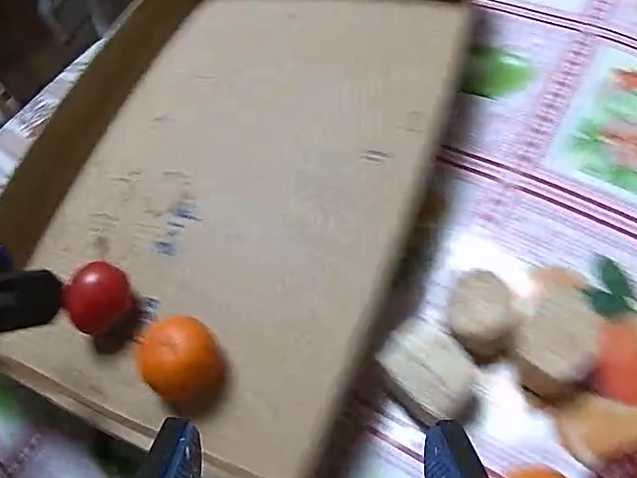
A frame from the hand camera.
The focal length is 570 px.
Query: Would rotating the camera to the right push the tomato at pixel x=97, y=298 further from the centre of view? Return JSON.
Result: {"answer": "yes"}
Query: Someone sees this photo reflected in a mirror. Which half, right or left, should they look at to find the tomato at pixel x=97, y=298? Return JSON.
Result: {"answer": "right"}
